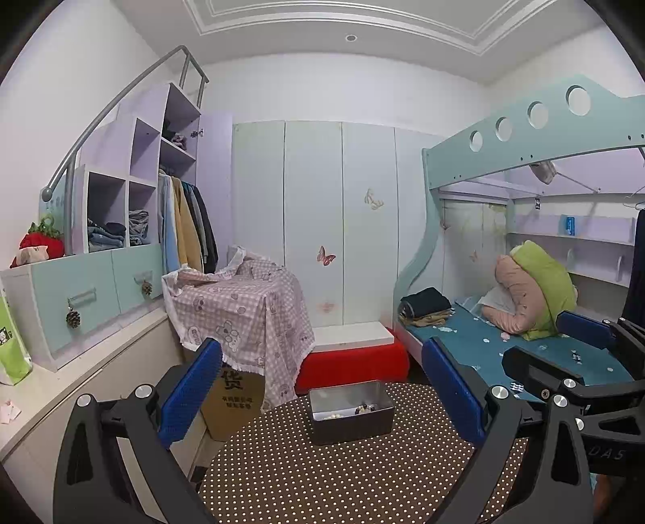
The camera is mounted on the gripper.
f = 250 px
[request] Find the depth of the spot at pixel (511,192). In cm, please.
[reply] 170.2 centimeters
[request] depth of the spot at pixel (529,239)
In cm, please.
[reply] 151.4 centimeters
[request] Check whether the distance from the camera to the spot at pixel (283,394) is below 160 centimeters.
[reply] Yes
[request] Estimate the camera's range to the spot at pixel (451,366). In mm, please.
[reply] 88 millimeters
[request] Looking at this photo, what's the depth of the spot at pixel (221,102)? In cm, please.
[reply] 144.7 centimeters
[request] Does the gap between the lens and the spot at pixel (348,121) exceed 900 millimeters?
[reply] Yes
